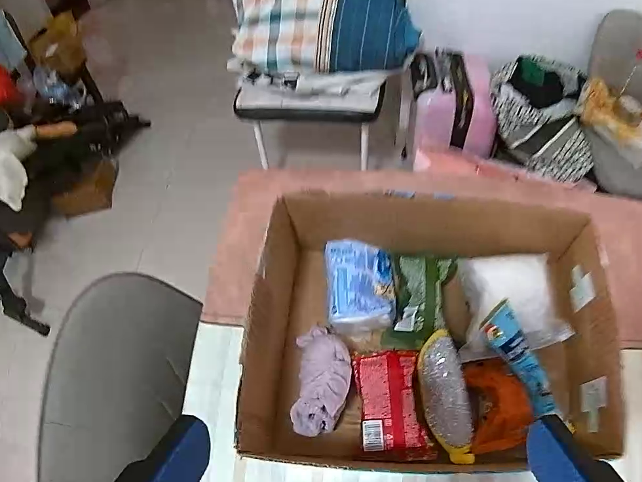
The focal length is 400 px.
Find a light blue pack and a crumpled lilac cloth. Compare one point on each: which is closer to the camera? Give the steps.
Light blue pack: pixel (358, 286), depth ~ 42.8 cm
Crumpled lilac cloth: pixel (321, 391), depth ~ 37.2 cm
Depths: 37.2 < 42.8
Closer: crumpled lilac cloth
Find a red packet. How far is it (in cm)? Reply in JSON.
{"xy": [390, 404], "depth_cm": 38.2}
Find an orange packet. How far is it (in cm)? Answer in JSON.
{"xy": [498, 404], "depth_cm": 36.4}
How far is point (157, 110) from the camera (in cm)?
169.4
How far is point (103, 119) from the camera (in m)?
1.375
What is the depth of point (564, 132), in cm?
100.1
